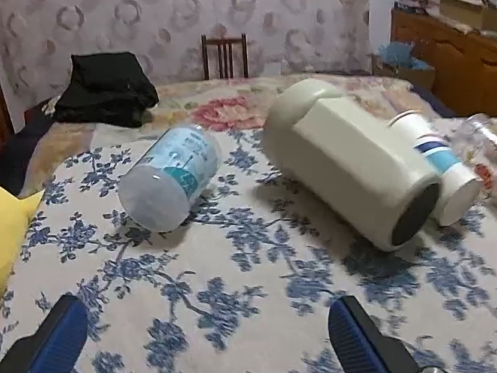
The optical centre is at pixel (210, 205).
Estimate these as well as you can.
**What are the camera-frame x, y, z coordinates of the light-blue label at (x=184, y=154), in centimetres? The axes are x right, y up, z backward.**
(-1.9, 3.6, -27.4)

